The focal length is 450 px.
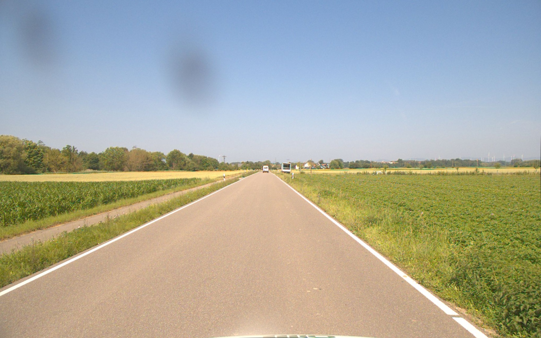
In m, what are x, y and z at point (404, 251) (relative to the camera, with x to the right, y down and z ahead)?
(2.27, 1.42, 7.94)

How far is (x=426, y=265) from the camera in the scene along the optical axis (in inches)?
270

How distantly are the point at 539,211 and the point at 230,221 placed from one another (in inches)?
457

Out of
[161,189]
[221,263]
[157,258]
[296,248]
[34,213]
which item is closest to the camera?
[221,263]

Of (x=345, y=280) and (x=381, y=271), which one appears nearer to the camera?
(x=345, y=280)

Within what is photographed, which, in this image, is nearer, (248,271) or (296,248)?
(248,271)

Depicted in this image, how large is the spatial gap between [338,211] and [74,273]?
31.7 feet

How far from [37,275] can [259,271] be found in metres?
3.48

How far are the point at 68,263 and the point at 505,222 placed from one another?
1249 cm

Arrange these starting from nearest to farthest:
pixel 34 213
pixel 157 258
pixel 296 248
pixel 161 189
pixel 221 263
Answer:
pixel 221 263 → pixel 157 258 → pixel 296 248 → pixel 34 213 → pixel 161 189

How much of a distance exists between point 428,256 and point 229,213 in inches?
372

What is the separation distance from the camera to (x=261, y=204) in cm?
1892

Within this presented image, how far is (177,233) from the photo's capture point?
1121 cm

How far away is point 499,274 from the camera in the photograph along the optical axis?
5.40 m

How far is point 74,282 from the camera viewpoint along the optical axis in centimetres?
653

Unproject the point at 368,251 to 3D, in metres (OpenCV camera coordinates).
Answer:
(1.74, 1.51, 8.44)

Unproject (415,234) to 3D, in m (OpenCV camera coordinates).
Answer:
(2.94, 1.35, 9.51)

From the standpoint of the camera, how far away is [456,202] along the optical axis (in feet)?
70.8

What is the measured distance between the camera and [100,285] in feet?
20.4

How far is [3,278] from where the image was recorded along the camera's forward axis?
6.63 m

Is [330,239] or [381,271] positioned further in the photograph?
[330,239]

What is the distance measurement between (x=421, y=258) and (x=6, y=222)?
14.5 m

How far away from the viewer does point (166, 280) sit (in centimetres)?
640
